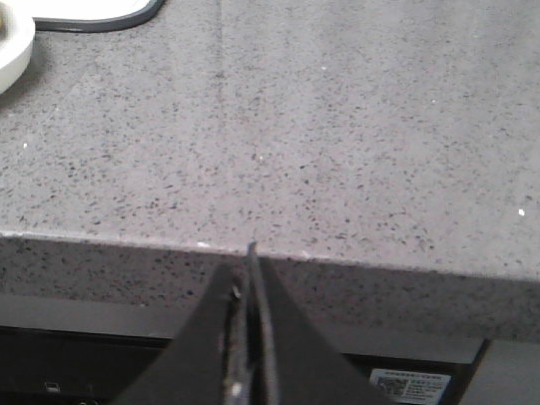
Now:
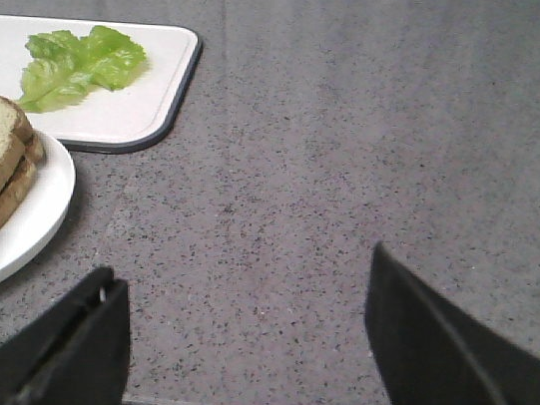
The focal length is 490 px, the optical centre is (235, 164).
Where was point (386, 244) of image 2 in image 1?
[414, 101]
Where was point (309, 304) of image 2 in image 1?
[322, 151]
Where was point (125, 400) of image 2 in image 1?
[80, 237]
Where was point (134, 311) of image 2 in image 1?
[99, 157]
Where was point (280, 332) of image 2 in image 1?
[286, 175]
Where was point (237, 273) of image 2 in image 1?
[230, 126]
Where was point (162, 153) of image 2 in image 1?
[143, 32]
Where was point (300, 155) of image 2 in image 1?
[305, 34]
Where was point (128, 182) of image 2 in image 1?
[101, 53]
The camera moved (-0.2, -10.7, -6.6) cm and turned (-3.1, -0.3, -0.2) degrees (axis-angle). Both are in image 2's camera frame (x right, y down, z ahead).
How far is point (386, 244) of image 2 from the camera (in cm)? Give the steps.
In image 1: (414, 101)
Lens distortion: small
With the camera's turn undone = (414, 101) rotated by (3.1, 0.3, 0.2) degrees = (419, 74)
Shift in y = 74 - 244 = -170 px
Pixels from centre = 74 - 164 = -90 px
Depth = (focal length · move down - pixels from centre · move ahead) / shift = (490 · (-10.7) - (-90) · (-6.6)) / (-170) = (-5243 - 594) / (-170) = -5837 / (-170) = 34.3 cm
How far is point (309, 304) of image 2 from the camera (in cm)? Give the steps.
In image 1: (322, 151)
Lens distortion: small
With the camera's turn undone = (322, 151) rotated by (3.1, 0.3, 0.2) degrees = (325, 125)
Shift in y = 125 - 304 = -179 px
Pixels from centre = 125 - 164 = -39 px
Depth = (focal length · move down - pixels from centre · move ahead) / shift = (490 · (-10.7) - (-39) · (-6.6)) / (-179) = (-5243 - 257.4) / (-179) = -5500.4 / (-179) = 30.7 cm
